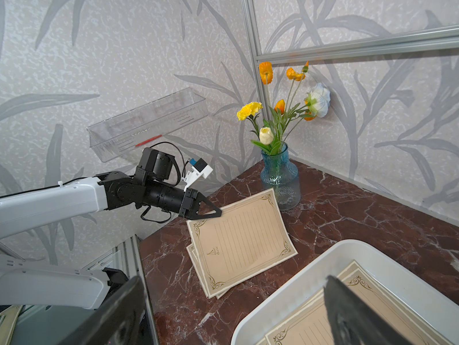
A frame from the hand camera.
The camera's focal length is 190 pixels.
After a 17 centimetres push forward along its pointing axis, is the end effector still shy of the stationery paper at x=241, y=242? Answer: Yes
Should the end effector go left or right so it's aligned with the stationery paper at x=241, y=242? Answer: Right
